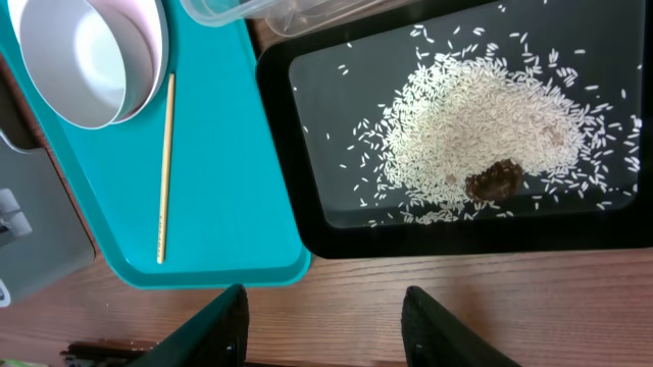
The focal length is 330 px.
Report fingertip-to-black tray near (606, 229) range. Report lengths in m. Number only.
=> 0.258
Gripper needs to face the wooden chopstick. What's the shift across and up/down, in m? Number only. Count left and down as positive.
=> [+0.152, -0.025]
From where this photo was taken, how far away is the wooden chopstick, in m? Number only.
=> 0.324
how far forward along the tool axis is the teal tray near (235, 244) relative to the finger tips
Report lengths in m. Number only.
=> 0.241
Does the teal tray near (235, 244) lie left or right of the jaws?
=> left
